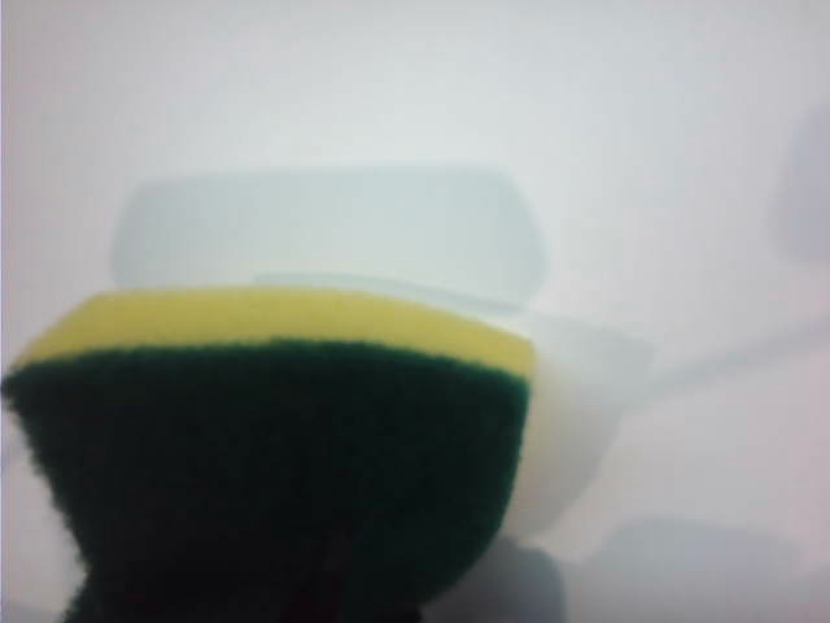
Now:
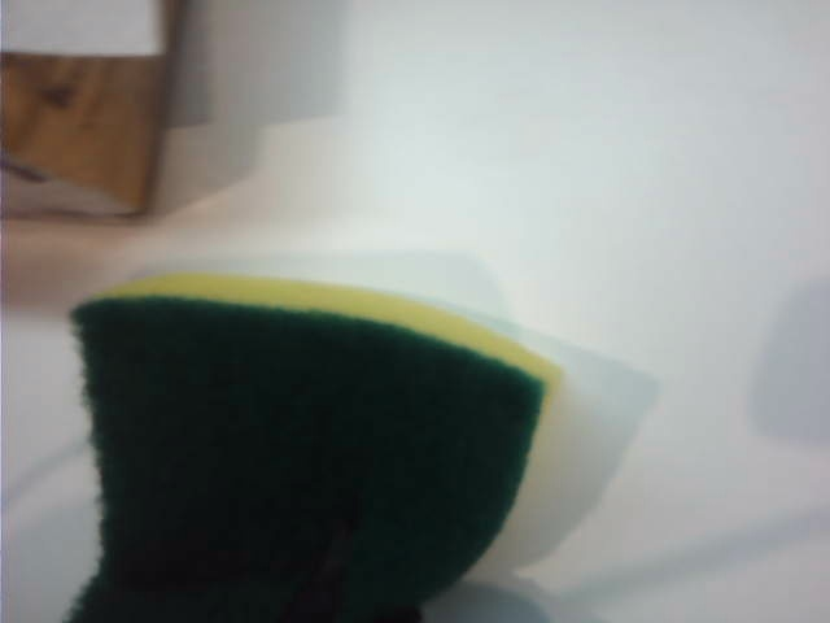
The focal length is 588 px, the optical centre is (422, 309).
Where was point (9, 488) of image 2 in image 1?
out of view
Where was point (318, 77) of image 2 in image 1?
out of view
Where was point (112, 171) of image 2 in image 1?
out of view
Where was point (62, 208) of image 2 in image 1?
out of view
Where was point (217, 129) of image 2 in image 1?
out of view
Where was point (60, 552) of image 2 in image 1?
out of view
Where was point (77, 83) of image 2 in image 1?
out of view
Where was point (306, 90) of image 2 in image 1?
out of view
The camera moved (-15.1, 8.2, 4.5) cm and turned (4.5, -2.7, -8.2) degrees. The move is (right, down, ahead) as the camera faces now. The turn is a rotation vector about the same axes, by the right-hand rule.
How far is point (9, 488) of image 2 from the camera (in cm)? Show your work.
Same point in image 1: out of view, so can't triangulate
Depth ≈ 12.5 cm
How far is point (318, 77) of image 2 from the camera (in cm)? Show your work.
Same point in image 1: out of view, so can't triangulate
Depth ≈ 11.4 cm
